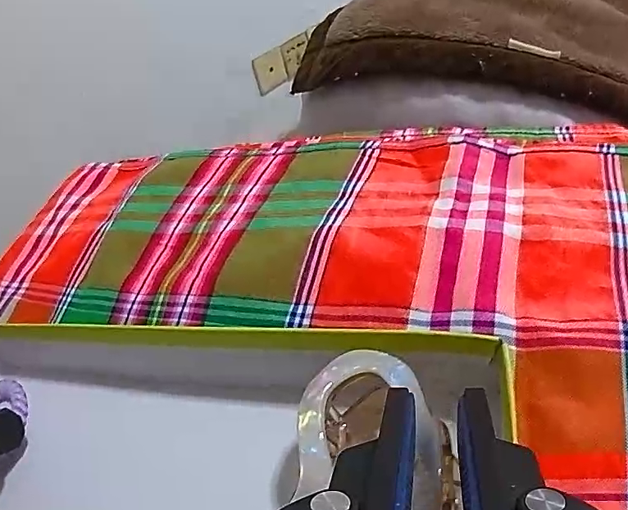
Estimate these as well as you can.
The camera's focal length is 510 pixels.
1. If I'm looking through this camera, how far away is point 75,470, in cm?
Roughly 18.7 centimetres.
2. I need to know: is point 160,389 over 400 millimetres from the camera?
Nope
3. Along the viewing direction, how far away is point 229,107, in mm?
About 1065 millimetres from the camera.
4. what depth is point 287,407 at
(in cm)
It's about 18.0 centimetres away.
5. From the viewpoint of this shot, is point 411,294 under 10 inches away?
Yep
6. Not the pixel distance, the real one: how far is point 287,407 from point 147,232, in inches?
It comes to 6.2 inches.
